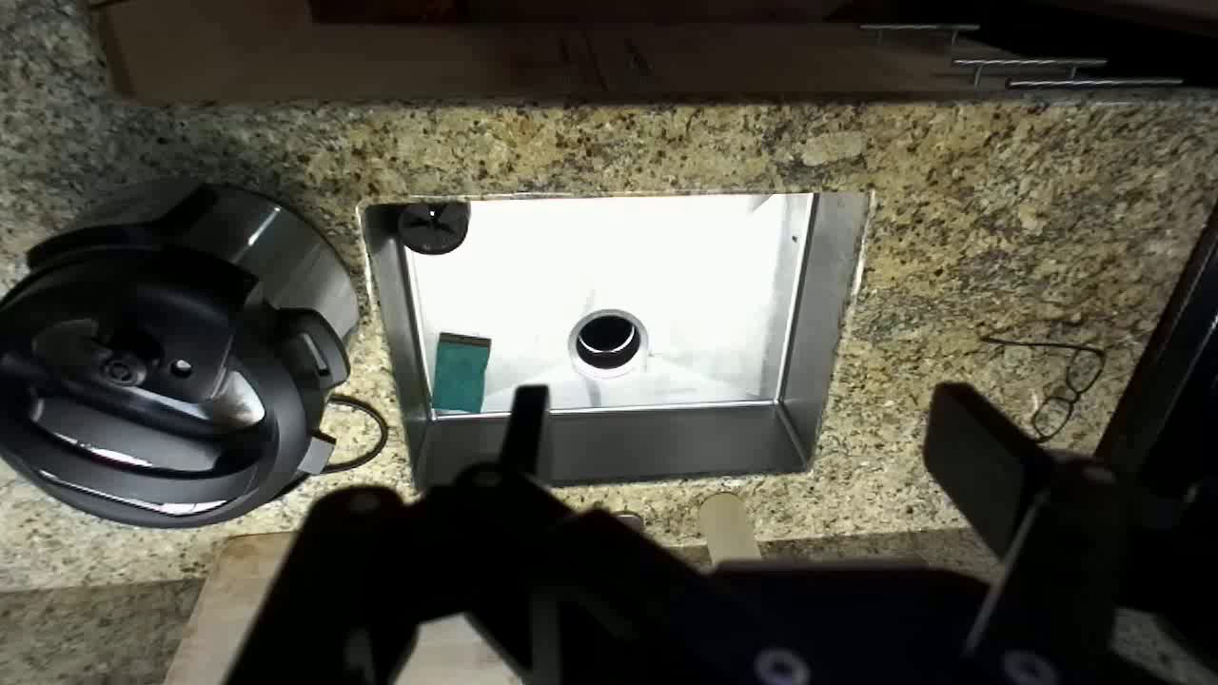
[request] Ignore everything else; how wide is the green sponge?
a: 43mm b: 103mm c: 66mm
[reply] c
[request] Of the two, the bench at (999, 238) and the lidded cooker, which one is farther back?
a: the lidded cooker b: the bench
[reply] b
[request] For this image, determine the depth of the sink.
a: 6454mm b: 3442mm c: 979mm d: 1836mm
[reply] c
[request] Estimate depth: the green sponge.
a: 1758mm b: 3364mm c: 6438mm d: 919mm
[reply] d
